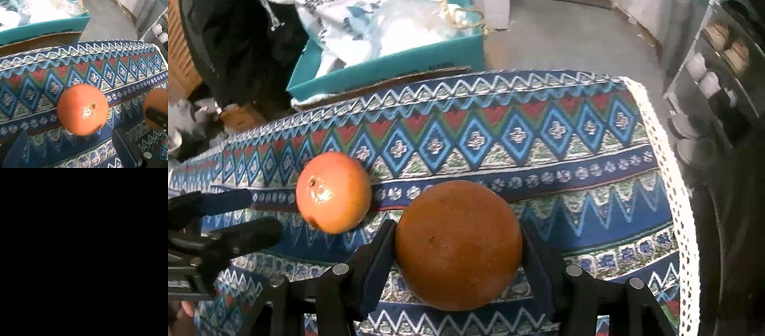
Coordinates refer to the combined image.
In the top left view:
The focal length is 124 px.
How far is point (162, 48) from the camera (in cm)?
71.6
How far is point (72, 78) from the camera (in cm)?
19.2
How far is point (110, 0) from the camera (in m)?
1.194
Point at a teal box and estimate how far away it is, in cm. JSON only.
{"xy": [29, 30], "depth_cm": 25.2}
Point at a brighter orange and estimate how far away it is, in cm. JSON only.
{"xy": [83, 109], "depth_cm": 13.2}
